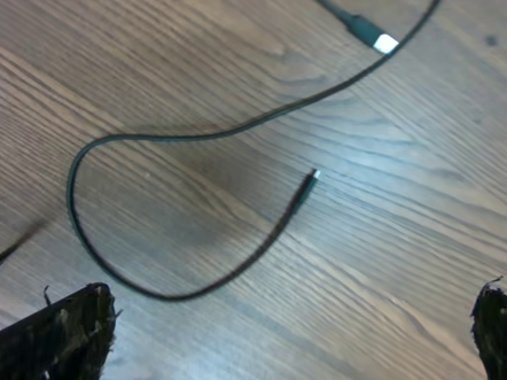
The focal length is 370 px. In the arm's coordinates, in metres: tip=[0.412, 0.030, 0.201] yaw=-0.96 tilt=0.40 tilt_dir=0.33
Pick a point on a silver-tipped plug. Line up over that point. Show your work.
Silver-tipped plug: pixel (383, 44)
Going straight down, the gripper lands at: (267, 197)
Gap right in the image ≈ 0.092 m
Gap up in the image ≈ 0.125 m
Image right, in the arm's axes = (cos(yaw), sin(yaw)) = (cos(-0.96), sin(-0.96)) = (0.574, -0.819)
Image up, in the arm's axes = (-sin(yaw), cos(yaw)) = (0.819, 0.574)
Move = gap right * image right + gap up * image up = 0.092 * (0.574, -0.819) + 0.125 * (0.819, 0.574) = (0.155, -0.004) m
Goal = tip + move = (0.412, 0.030) + (0.155, -0.004) = (0.567, 0.026) m
Distance to move = sqrt(0.155^2 + (-0.004)^2) = 0.155 m
Lined up before moving (within 0.02 m)? 0.155 >= 0.02, so no
